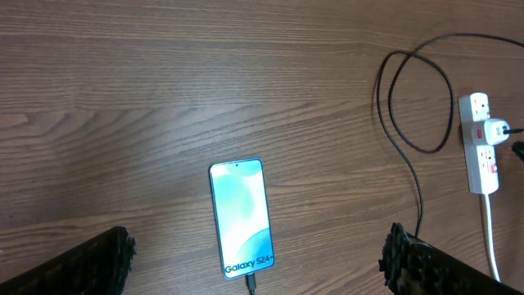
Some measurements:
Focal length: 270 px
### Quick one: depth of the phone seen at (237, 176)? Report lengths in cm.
About 36.9 cm.

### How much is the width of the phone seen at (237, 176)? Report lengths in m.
Just about 0.074 m.

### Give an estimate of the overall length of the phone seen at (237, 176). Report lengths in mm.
My estimate is 157 mm.

